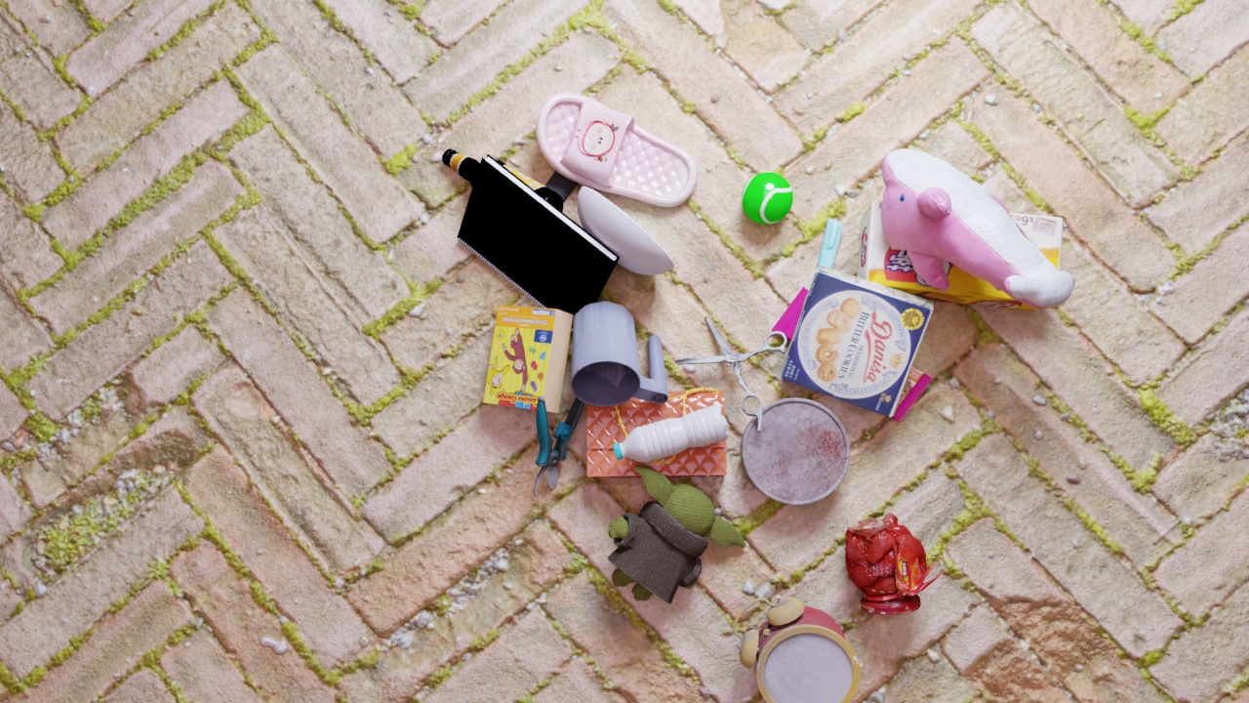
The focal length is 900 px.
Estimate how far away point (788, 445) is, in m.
1.09
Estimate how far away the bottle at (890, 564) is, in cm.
106.7
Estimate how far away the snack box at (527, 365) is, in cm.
113.3
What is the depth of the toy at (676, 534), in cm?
109.5
